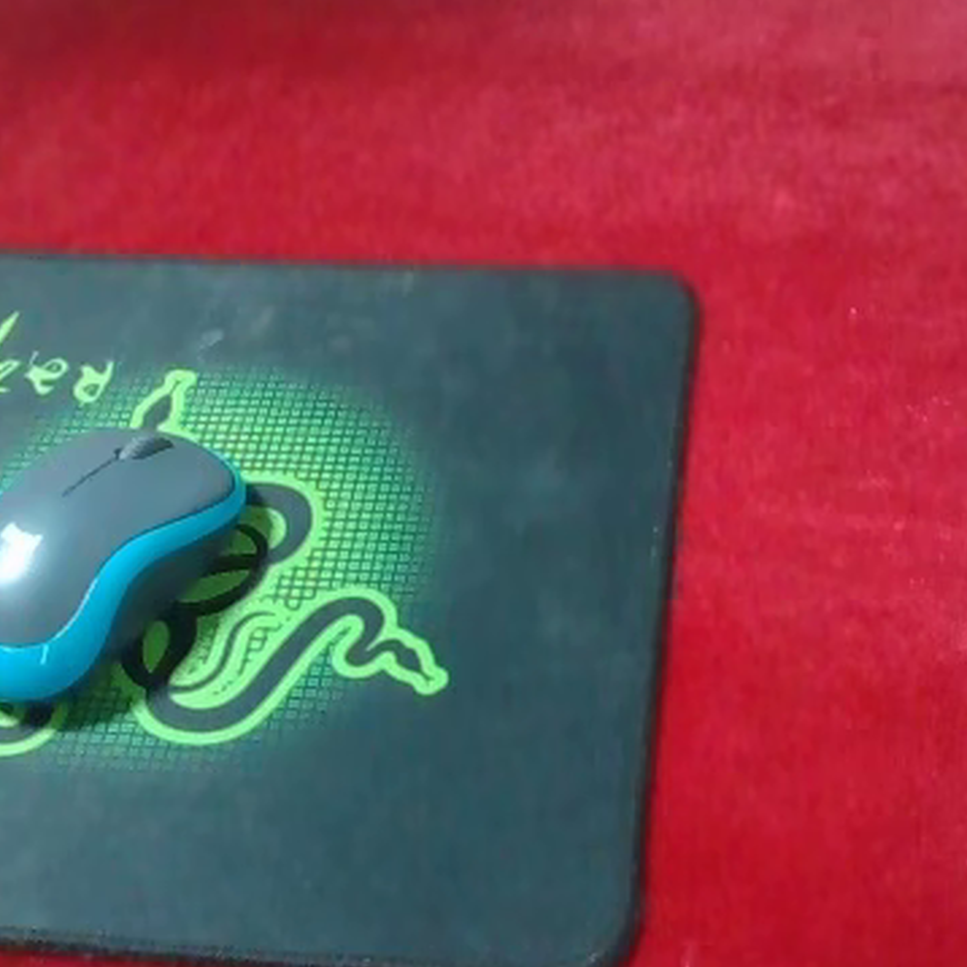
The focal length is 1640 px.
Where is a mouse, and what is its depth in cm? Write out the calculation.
Location: (82, 560)
Edge pixels: (6, 490), (145, 626)
Size in the image = √((145 - 6)² + (626 - 490)²) = 194 px
Actual size ≈ 4.9 cm
Depth = focal length · actual size / size in the image = 1640 · 4.9 / 194 = 41.4 cm
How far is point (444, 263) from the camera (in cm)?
54.5
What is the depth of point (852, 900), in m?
0.385
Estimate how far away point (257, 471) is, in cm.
48.2
